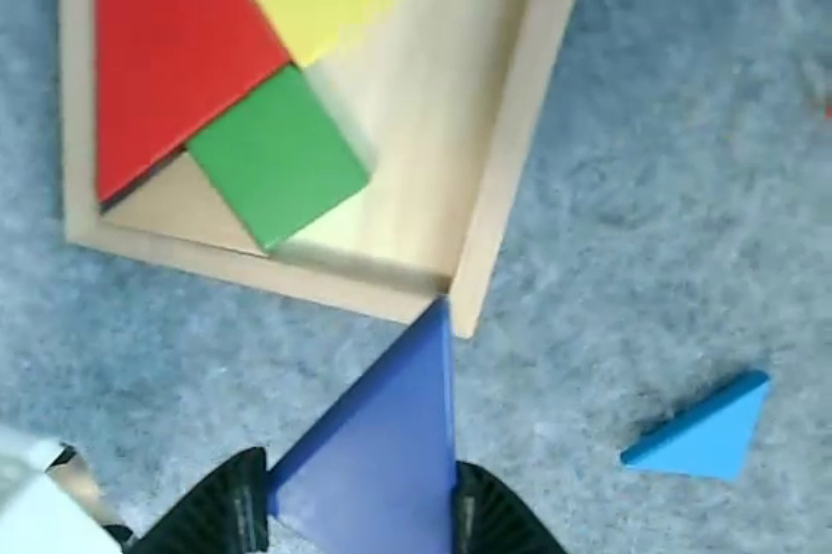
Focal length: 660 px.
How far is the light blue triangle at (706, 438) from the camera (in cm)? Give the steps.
Real size ~ 2.6 cm
Opposite edges: (687, 407), (731, 478)
Size in the image = sqrt((731 - 687)**2 + (478 - 407)**2) = 84 px
Depth = focal length * real size / size in the image = 660 * 2.6 / 84 = 20.4 cm
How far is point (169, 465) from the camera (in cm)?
23.3
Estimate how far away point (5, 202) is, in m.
0.196
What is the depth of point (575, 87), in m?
0.168
